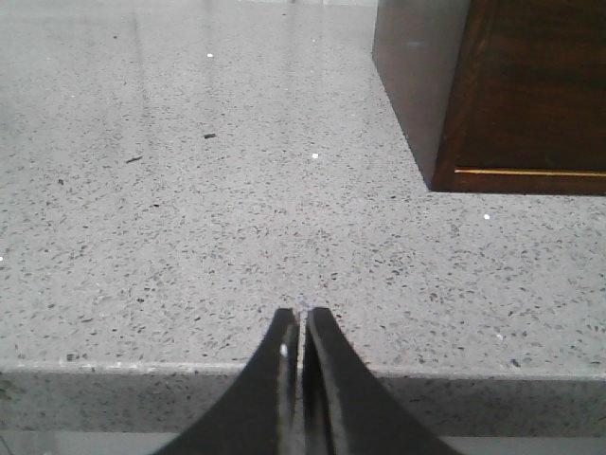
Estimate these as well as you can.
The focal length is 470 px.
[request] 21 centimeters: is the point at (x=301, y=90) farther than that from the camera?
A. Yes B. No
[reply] A
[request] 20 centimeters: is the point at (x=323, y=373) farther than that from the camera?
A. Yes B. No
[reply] B
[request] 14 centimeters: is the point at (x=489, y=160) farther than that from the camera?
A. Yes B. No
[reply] A
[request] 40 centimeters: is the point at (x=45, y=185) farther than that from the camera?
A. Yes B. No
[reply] B
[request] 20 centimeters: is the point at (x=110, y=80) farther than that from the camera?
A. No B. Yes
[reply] B
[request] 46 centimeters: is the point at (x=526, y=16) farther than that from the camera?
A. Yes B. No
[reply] B
